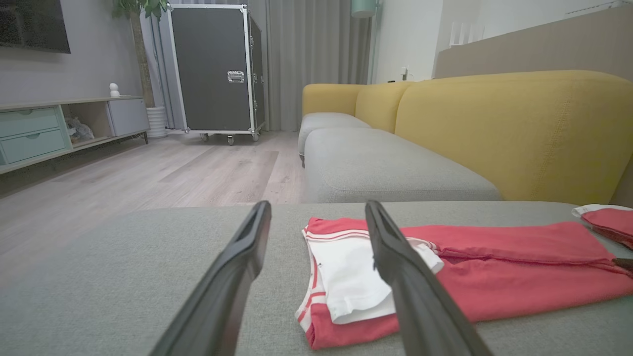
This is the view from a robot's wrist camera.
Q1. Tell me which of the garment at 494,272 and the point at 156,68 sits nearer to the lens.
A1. garment at 494,272

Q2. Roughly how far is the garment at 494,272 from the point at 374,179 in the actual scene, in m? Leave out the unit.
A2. 0.44

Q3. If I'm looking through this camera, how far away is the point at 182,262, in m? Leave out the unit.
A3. 0.30

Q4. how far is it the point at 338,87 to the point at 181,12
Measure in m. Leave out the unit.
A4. 1.63

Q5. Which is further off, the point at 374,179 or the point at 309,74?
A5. point at 309,74

